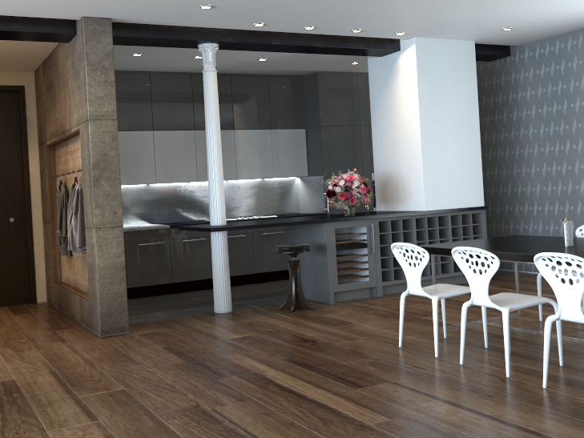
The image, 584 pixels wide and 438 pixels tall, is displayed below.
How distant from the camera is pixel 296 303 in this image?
24.7 ft

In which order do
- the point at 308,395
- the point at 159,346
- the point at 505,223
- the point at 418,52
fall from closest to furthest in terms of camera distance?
1. the point at 308,395
2. the point at 159,346
3. the point at 418,52
4. the point at 505,223

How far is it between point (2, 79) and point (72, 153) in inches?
78.2

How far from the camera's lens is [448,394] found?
4313 mm

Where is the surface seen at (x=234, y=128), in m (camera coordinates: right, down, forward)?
(-0.83, -1.30, 10.16)

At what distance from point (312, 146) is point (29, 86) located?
406cm

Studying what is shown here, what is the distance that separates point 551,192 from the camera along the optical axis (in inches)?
356

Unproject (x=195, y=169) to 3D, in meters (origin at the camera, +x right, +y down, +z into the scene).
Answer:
(-1.35, -0.69, 9.88)

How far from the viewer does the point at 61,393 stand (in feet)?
15.7

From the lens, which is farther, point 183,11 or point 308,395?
point 183,11

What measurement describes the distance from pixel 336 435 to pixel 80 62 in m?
4.56

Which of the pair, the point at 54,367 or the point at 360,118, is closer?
the point at 54,367

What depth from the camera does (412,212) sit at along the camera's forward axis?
27.3 ft

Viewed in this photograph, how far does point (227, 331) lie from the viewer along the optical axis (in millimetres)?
6599

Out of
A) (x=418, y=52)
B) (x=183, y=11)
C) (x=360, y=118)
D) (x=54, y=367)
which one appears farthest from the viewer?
(x=360, y=118)

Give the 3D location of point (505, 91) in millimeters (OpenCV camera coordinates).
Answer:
(2888, -1722, 9575)

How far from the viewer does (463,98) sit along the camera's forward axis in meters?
8.70

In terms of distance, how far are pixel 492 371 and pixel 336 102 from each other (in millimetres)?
6359

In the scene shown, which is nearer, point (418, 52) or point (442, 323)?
point (442, 323)

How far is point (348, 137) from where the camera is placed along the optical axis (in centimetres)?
1058

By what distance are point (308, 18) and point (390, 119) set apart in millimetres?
2225

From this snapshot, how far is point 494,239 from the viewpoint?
641 centimetres

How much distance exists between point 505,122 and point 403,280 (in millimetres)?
2884
